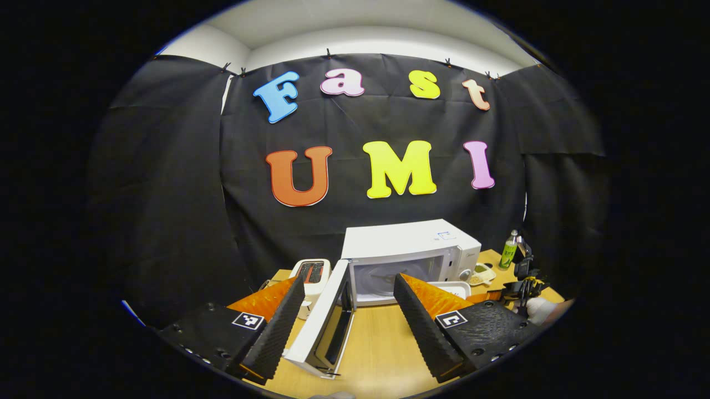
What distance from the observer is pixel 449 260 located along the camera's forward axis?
1.393 feet

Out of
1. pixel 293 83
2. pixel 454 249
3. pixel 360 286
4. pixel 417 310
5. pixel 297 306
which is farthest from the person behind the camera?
pixel 293 83

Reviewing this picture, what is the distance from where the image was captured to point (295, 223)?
748mm

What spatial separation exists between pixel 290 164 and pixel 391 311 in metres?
0.75

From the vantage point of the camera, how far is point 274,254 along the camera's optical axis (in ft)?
2.50

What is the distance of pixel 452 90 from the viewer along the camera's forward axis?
702 mm

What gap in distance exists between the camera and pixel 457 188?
764 mm

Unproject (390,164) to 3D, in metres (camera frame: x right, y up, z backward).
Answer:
(0.164, 0.189, -0.763)

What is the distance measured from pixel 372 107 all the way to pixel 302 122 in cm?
33.9

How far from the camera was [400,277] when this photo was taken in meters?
0.13

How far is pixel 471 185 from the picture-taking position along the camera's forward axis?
2.470 ft

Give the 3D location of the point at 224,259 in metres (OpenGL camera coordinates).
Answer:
(-0.603, -0.303, -0.629)

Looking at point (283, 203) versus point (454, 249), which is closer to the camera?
point (454, 249)

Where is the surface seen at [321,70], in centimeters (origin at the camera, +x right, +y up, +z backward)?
(-16.7, 78.8, -67.6)

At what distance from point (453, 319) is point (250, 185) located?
84.6cm

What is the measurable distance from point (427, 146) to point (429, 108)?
244mm

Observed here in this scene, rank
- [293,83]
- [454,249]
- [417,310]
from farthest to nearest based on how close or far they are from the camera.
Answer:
[293,83] > [454,249] > [417,310]

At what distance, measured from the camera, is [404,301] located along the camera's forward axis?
11.0 cm

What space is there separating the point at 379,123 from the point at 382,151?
0.501 ft

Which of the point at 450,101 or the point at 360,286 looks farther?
the point at 450,101

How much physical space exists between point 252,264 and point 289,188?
49.6cm

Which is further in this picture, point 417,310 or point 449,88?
point 449,88

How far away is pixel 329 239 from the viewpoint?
2.506 ft
